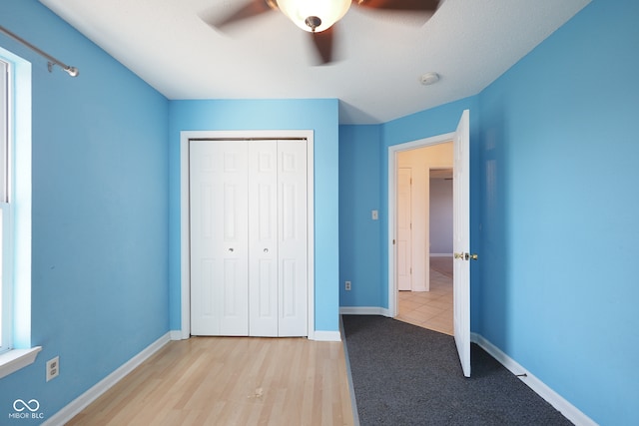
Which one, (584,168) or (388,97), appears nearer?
(584,168)

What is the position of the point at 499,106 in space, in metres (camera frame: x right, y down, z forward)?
(1.55, -0.92, 2.21)

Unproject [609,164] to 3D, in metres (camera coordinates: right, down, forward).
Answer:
(1.55, -0.26, 1.37)

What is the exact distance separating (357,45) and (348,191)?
184 cm

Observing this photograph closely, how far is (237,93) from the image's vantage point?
2.47m

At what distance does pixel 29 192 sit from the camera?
4.53 ft

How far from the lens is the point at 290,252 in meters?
2.64

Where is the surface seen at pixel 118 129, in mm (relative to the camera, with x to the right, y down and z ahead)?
(-1556, -648, 1989)

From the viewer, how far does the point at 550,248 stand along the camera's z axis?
5.69ft

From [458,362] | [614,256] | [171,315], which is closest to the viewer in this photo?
[614,256]

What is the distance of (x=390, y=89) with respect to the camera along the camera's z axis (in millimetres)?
2375

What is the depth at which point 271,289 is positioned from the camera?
2.63 m

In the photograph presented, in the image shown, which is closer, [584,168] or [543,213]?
[584,168]

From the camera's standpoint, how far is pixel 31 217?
138 centimetres

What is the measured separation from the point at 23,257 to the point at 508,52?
10.8 feet

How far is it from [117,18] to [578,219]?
9.81 feet

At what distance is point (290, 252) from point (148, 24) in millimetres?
2031

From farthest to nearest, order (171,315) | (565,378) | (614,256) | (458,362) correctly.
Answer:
(171,315) → (458,362) → (565,378) → (614,256)

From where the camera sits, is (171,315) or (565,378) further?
(171,315)

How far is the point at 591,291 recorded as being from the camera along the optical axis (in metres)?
1.46

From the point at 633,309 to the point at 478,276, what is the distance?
1.28 meters

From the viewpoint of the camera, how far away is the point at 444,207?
803 cm

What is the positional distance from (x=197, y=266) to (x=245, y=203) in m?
0.83
